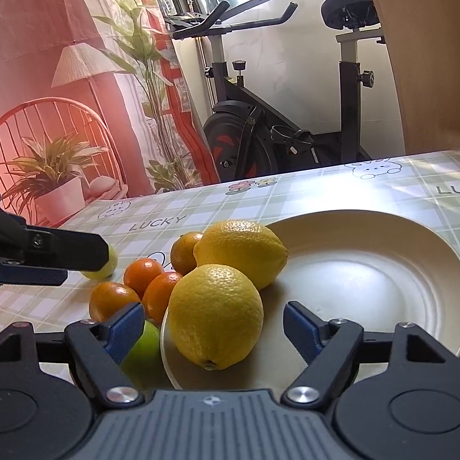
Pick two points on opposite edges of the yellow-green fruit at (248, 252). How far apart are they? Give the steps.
Actual size: about 6.1 cm
Edges: (203, 234), (284, 267)
Apparent size = sqrt((284 - 203)^2 + (267 - 234)^2) = 87 px
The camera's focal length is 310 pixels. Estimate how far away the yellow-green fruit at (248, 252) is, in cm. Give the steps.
Distance from the camera = focal length * actual size / apparent size = 310 * 6.1 / 87 = 21.7 cm
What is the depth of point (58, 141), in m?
0.722
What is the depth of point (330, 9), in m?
0.594
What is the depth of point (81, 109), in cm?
76.1
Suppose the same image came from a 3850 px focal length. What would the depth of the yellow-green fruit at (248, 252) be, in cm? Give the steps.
Distance from the camera = focal length * actual size / apparent size = 3850 * 6.1 / 87 = 269.9 cm
